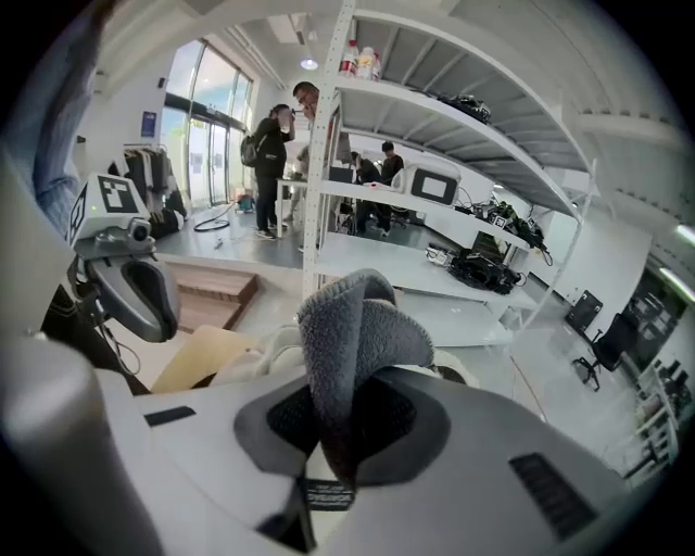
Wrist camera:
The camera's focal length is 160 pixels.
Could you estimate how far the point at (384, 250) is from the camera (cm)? Relative to the camera, the point at (384, 250) sits at a depth of 112.2cm.
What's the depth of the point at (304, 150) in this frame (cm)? The depth of the point at (304, 150) is 247.6cm.
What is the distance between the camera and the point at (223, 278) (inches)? The z-distance from the camera to the point at (223, 278) is 51.2in.
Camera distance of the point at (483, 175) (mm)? The point at (483, 175) has a depth from the camera of 946mm.
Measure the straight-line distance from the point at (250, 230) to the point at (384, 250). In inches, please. distance from the point at (250, 230) to the point at (384, 250) is roughly 81.2in
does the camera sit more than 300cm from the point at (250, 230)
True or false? False
